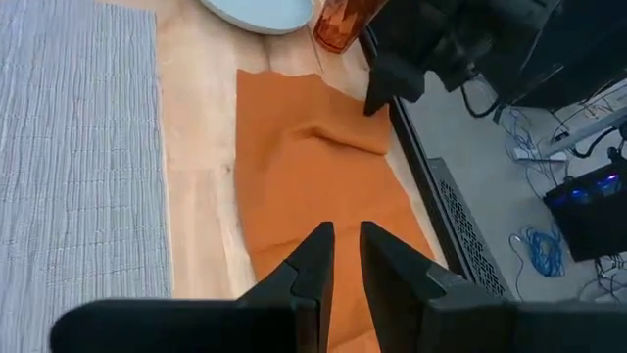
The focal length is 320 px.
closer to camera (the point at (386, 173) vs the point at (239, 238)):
point at (239, 238)
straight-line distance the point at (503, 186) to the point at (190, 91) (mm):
2132
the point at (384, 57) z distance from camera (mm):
379
